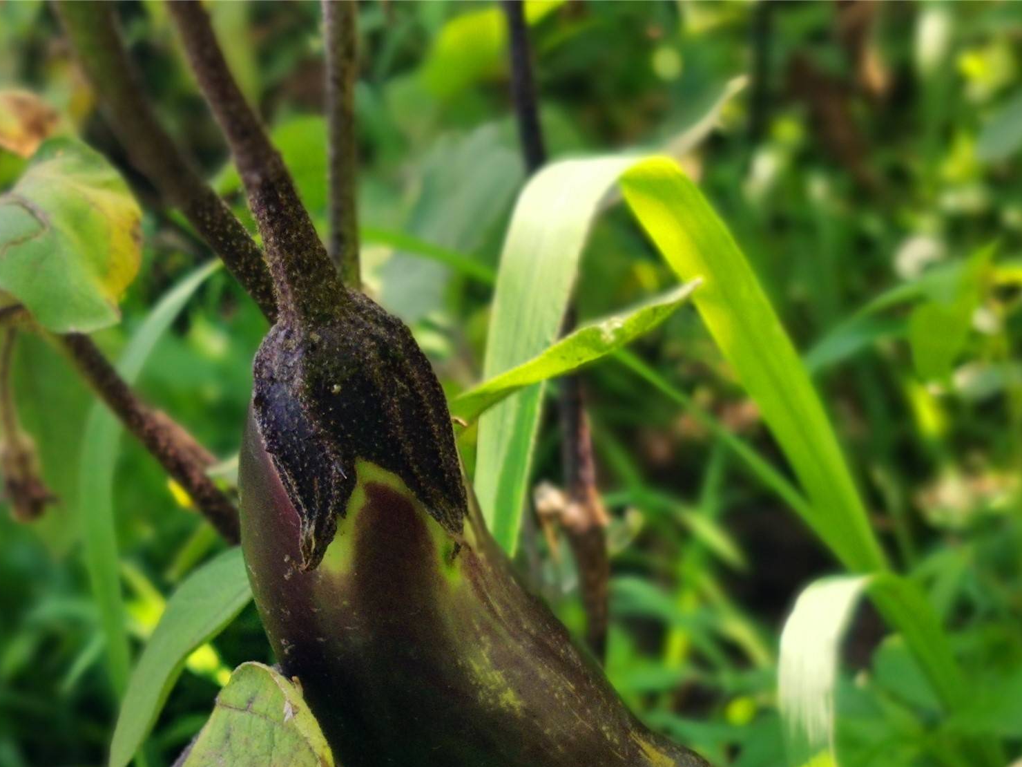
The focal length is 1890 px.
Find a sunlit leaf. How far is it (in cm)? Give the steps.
Location: (571, 351)
Edges: (452, 412), (692, 287)
Size in pixels = √((692 − 452)² + (412 − 287)²) = 271 px
Real size ≈ 5.4 cm
Depth = focal length × real size / size in pixels = 1890 × 5.4 / 271 = 37.7 cm
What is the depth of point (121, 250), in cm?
44.3
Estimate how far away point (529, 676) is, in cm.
37.0
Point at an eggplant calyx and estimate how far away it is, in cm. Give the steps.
Location: (353, 419)
Edges: (297, 319), (455, 540)
Size in pixels = √((455 − 297)² + (540 − 319)²) = 272 px
Real size ≈ 5.0 cm
Depth = focal length × real size / size in pixels = 1890 × 5.0 / 272 = 34.7 cm
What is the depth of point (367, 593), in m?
0.357
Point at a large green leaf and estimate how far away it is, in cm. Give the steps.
Location: (755, 348)
Edges: (647, 162), (879, 568)
Size in pixels = √((879 − 647)² + (568 − 162)²) = 468 px
Real size ≈ 12.0 cm
Depth = focal length × real size / size in pixels = 1890 × 12.0 / 468 = 48.5 cm
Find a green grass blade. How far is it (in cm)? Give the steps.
Location: (104, 467)
Edges: (117, 695), (179, 280)
Size in pixels = √((179 − 117)² + (695 − 280)²) = 420 px
Real size ≈ 11.6 cm
Depth = focal length × real size / size in pixels = 1890 × 11.6 / 420 = 52.2 cm
